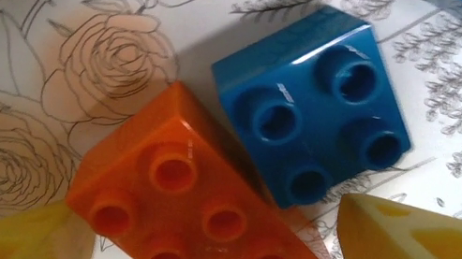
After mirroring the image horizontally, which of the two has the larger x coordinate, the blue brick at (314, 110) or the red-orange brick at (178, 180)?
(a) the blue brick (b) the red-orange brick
b
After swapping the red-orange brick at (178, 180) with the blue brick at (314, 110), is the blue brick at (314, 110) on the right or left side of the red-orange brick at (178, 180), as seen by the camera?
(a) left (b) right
a
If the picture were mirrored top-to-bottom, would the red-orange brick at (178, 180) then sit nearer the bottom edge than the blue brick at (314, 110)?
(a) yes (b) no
b
